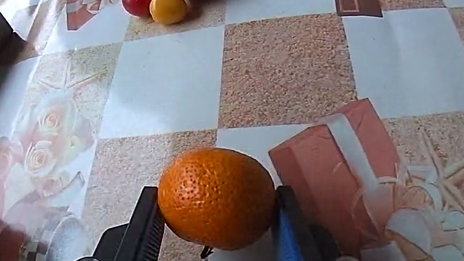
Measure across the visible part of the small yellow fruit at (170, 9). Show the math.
True size ≈ 2.1 cm
Edge pixels: (151, 0), (184, 17)
Size in the image = sqrt((184 - 151)^2 + (17 - 0)^2) = 37 px
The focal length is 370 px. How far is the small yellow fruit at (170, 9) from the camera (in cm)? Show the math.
Depth = focal length * true size / size in the image = 370 * 2.1 / 37 = 21.0 cm
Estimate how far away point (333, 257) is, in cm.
8.2
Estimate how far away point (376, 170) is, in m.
0.135
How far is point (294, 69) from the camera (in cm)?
17.0
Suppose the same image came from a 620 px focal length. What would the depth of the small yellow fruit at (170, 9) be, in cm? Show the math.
Depth = focal length * true size / size in the image = 620 * 2.1 / 37 = 35.2 cm
